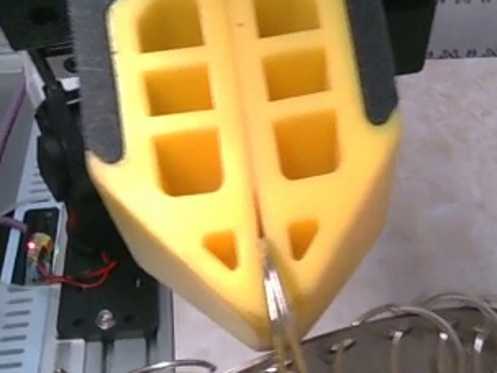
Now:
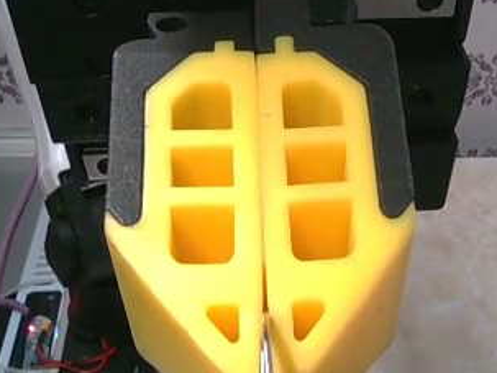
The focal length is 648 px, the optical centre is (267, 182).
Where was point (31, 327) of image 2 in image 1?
[31, 244]
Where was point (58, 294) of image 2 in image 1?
[55, 211]
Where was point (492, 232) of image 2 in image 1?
[492, 133]
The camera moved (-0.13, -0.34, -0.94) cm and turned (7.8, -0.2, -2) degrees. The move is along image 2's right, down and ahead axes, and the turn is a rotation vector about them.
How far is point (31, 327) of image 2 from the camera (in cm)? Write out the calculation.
Same point in image 1: (31, 244)
Lens distortion: small
Corrected for the turn = (31, 244) rotated by (-7.8, 0.2, 2) degrees = (25, 326)
Parallax in x = 25 - 31 = -6 px, too small to triangulate
Estimated depth ≈ 51.2 cm
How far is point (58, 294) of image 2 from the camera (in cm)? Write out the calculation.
Same point in image 1: (55, 211)
Lens distortion: small
Corrected for the turn = (55, 211) rotated by (-7.8, 0.2, 2) degrees = (52, 293)
Parallax in x = 52 - 58 = -6 px, too small to triangulate
Estimated depth ≈ 54.8 cm
